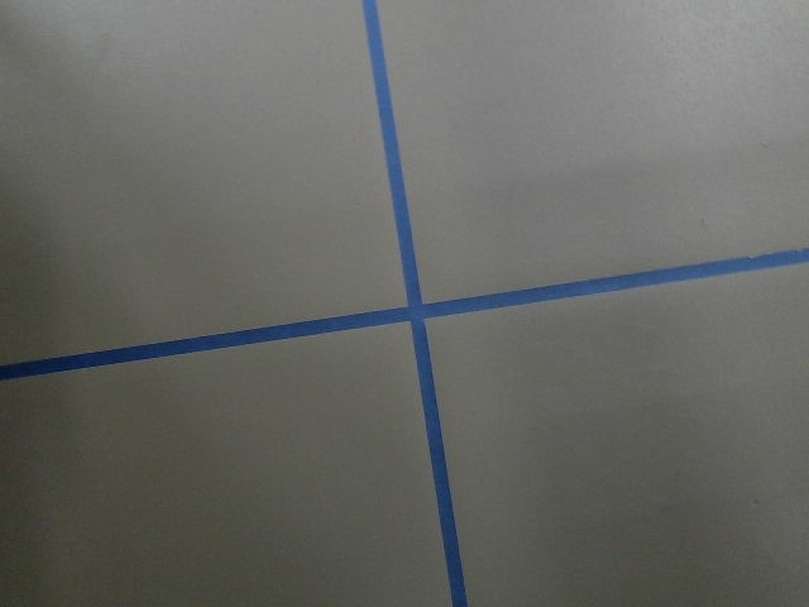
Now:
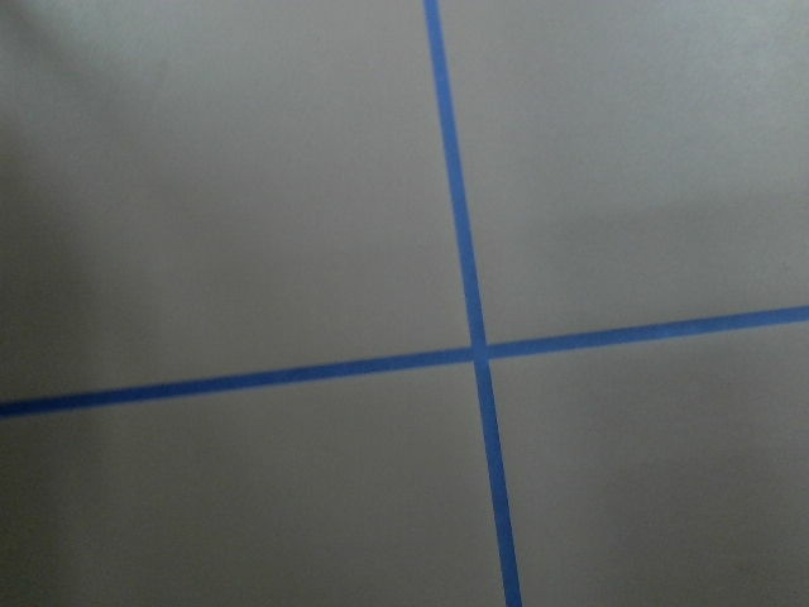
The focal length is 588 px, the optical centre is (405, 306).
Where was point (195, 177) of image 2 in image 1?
[141, 151]
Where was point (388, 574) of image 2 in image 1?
[334, 521]
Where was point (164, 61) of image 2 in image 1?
[108, 38]
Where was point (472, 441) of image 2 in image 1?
[410, 396]
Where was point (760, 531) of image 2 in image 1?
[680, 472]
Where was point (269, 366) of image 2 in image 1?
[217, 330]
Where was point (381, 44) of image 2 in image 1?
[317, 18]
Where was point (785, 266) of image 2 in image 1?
[704, 223]
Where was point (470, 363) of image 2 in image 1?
[407, 322]
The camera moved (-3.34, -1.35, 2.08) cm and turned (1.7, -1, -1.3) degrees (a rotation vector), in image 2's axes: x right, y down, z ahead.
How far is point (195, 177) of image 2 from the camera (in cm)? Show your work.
Same point in image 1: (141, 151)
Lens distortion: small
Without the rotation = (141, 151) rotated by (-1.7, 1, 1.3) degrees = (158, 165)
Disparity in x = 158 - 195 = -37 px
Pixels from centre = 158 - 405 = -247 px
Depth = (focal length * move right - pixels from centre * move ahead) / disparity = (588 * (-3.34) - (-247) * 2.08) / (-37) = (-1963.92 - (-513.76)) / (-37) = -1450.16 / (-37) = 39.2 cm
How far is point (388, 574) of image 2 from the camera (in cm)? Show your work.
Same point in image 1: (334, 521)
Lens distortion: small
Without the rotation = (334, 521) rotated by (-1.7, 1, 1.3) degrees = (339, 539)
Disparity in x = 339 - 388 = -49 px
Pixels from centre = 339 - 405 = -66 px
Depth = (focal length * move right - pixels from centre * move ahead) / disparity = (588 * (-3.34) - (-66) * 2.08) / (-49) = (-1963.92 - (-137.28)) / (-49) = -1826.64 / (-49) = 37.3 cm
